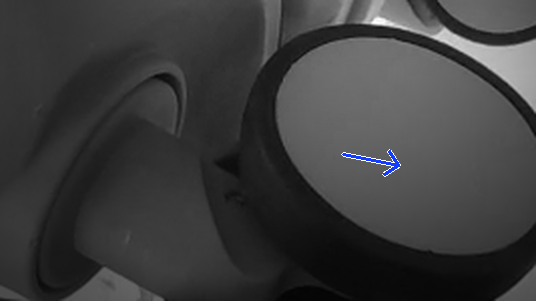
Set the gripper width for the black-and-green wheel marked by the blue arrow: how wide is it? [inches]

2.1

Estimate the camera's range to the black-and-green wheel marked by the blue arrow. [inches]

4.8

